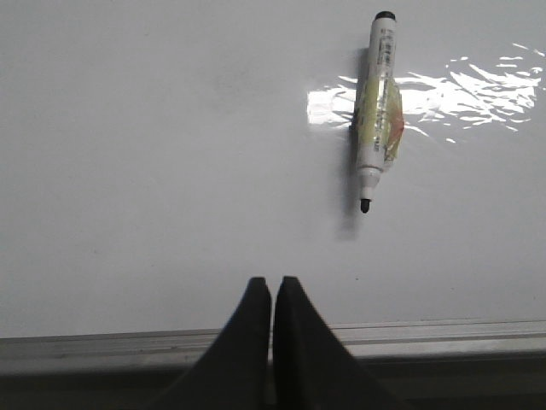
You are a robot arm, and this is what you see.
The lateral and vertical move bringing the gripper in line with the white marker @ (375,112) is six centimetres right and three centimetres up.
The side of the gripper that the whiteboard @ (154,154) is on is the left.
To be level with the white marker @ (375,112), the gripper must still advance fifteen centimetres.
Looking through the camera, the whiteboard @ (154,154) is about twenty-six centimetres away.
